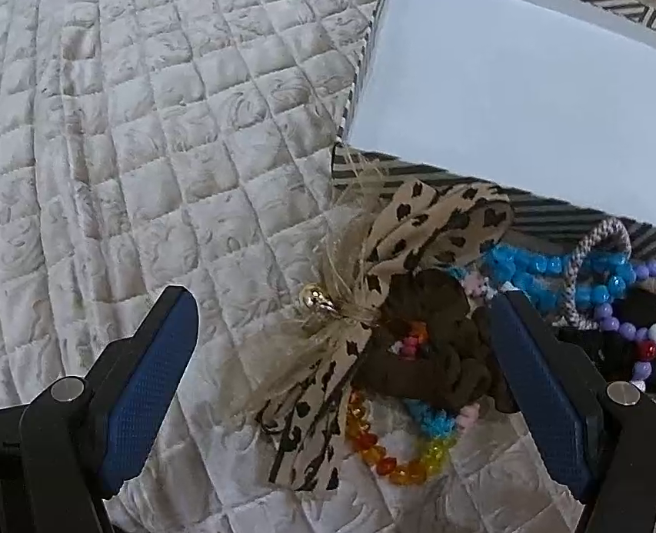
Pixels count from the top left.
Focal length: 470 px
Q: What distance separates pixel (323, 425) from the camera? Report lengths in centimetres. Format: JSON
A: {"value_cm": 16.4}
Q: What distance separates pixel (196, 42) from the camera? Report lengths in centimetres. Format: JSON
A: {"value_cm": 28.1}
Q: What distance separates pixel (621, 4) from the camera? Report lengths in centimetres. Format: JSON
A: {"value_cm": 28.8}
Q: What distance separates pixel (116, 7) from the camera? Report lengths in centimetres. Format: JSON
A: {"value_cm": 29.2}
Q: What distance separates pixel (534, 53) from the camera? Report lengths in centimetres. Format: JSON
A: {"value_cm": 28.8}
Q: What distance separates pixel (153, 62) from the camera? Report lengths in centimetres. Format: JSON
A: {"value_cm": 27.0}
